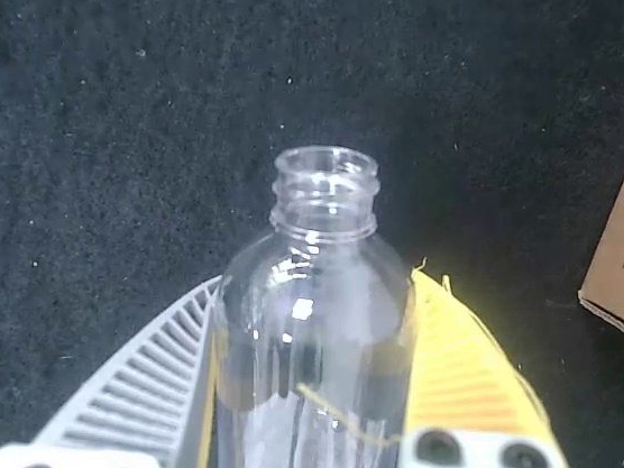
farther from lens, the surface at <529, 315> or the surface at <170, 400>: The surface at <529, 315>
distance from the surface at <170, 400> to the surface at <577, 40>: 0.14 m
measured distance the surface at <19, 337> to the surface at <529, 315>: 0.16 m
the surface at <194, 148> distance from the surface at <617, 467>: 0.17 m
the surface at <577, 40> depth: 0.15 m
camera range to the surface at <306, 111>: 0.15 m
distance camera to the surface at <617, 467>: 0.17 m
